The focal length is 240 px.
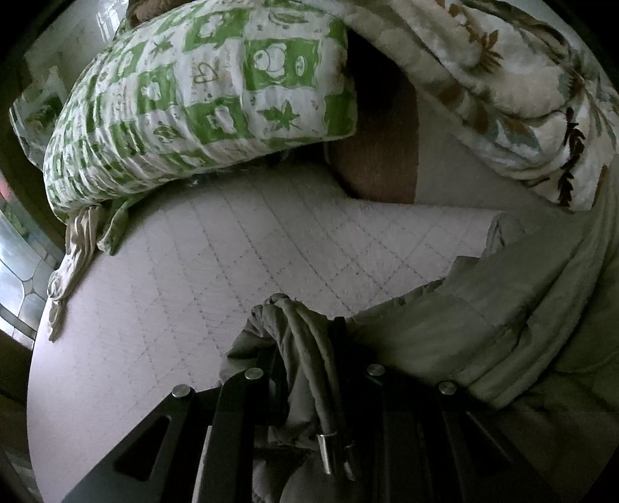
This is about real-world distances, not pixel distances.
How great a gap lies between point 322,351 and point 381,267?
124 millimetres

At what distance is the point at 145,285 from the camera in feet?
0.653

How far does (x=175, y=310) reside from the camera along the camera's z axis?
182 mm

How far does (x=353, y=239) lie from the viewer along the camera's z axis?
0.696ft

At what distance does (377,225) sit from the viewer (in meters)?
0.219

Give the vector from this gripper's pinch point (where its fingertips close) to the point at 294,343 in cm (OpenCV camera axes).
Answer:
(-0.6, -0.3, -3.7)

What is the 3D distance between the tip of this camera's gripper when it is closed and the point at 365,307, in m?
0.065

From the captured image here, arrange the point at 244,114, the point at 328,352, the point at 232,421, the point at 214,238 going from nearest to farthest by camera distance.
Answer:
the point at 232,421 < the point at 328,352 < the point at 244,114 < the point at 214,238

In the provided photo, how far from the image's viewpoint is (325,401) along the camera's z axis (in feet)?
0.243

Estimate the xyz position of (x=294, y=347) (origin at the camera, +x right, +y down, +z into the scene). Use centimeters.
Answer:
(-0.6, 3.3, 9.2)

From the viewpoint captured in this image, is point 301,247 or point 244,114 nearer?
point 244,114

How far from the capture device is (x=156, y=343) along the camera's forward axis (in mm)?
166

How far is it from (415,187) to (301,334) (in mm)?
224

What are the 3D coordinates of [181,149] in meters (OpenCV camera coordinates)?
(-0.102, -0.092, 0.155)

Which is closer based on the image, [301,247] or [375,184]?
[301,247]

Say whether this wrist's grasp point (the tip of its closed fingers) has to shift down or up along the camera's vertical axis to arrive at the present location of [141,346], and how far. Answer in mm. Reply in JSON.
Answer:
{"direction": "down", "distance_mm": 38}

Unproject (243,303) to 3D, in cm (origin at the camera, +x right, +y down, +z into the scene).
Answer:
(-5.2, 3.1, 18.3)

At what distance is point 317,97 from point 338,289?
139 millimetres

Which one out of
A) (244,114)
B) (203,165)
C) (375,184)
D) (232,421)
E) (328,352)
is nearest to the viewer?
(232,421)

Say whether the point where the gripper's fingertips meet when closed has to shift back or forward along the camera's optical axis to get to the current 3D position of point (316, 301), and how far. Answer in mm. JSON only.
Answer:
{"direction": "forward", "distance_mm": 52}

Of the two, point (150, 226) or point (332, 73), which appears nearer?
point (332, 73)

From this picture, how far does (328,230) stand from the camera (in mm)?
218

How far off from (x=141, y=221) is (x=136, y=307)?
12.5cm

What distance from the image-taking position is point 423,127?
7.33 inches

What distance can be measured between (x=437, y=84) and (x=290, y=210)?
180mm

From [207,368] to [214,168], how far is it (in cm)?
17.8

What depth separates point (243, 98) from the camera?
116 mm
